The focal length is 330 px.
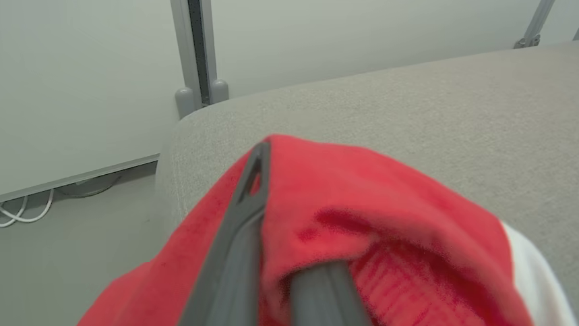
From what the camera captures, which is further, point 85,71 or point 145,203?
point 145,203

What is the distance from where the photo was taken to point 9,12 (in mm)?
467

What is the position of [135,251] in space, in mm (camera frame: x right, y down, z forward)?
(-318, 181, 676)

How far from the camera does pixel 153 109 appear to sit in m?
0.689

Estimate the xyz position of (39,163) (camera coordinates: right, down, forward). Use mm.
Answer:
(-517, 3, 651)

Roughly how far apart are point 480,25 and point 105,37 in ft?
3.270

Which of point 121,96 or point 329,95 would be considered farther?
point 121,96

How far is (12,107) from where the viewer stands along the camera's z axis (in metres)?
0.559

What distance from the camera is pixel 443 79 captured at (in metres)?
0.505

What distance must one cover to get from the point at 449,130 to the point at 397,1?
516 millimetres

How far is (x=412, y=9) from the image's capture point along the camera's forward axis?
2.654 feet

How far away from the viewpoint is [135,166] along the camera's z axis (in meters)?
0.766

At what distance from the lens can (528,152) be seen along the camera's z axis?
1.221 feet

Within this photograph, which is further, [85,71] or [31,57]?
[85,71]

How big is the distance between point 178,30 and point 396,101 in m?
0.428

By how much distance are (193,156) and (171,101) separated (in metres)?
0.364

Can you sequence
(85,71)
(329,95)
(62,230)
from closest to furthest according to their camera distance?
(329,95)
(85,71)
(62,230)

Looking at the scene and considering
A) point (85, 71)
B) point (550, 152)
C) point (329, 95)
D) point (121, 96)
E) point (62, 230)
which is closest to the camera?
point (550, 152)

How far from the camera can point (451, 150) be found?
0.371 m

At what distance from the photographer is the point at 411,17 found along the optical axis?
2.707 ft

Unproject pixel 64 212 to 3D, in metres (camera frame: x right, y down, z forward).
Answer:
(-0.514, 0.115, 0.732)

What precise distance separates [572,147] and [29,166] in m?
0.901

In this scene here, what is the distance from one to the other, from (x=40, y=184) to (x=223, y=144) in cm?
54.9
